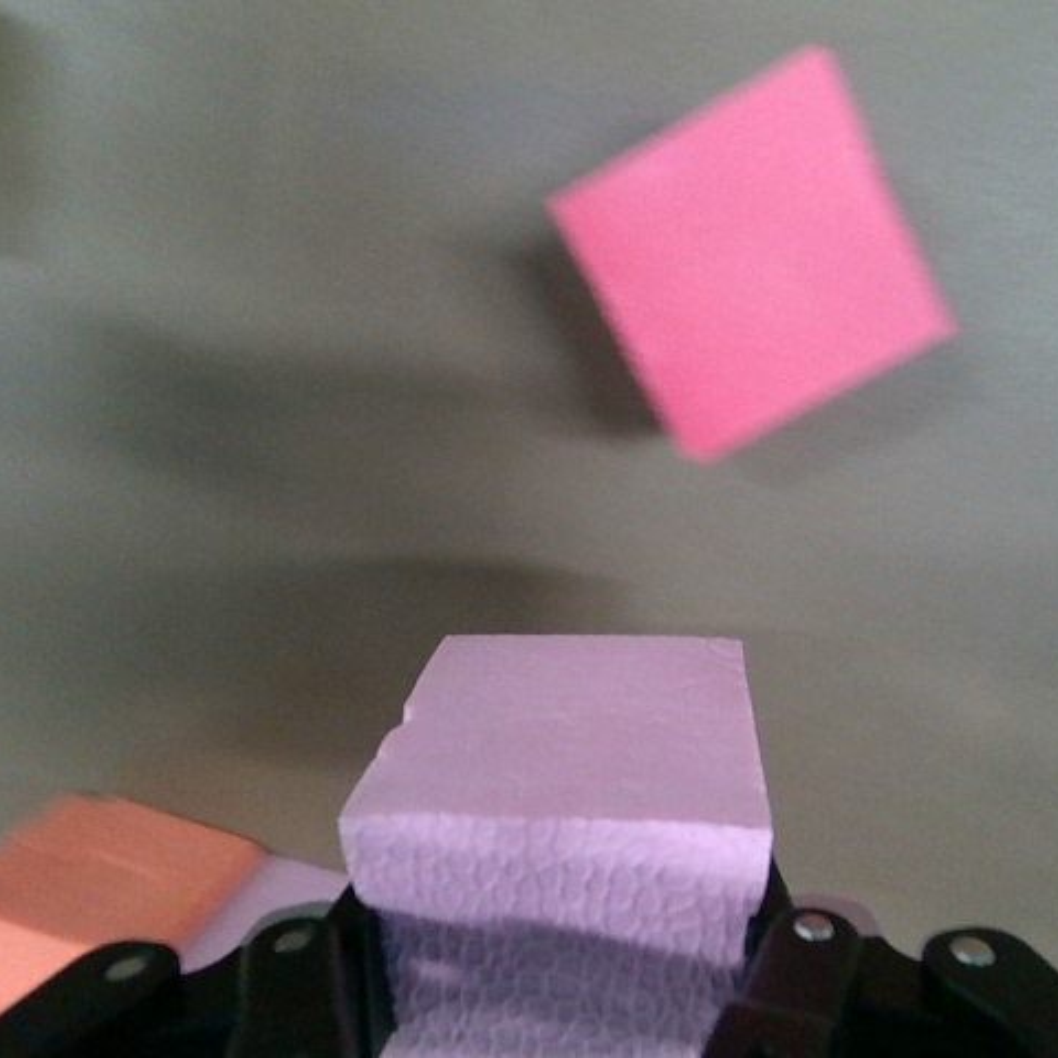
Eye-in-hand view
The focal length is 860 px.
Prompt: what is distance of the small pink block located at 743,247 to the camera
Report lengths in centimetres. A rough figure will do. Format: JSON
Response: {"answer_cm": 17}

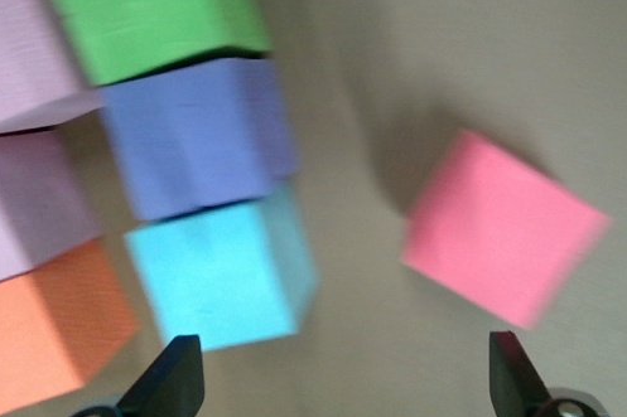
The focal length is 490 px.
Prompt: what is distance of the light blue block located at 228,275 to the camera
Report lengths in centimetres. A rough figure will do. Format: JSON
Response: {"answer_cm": 21}

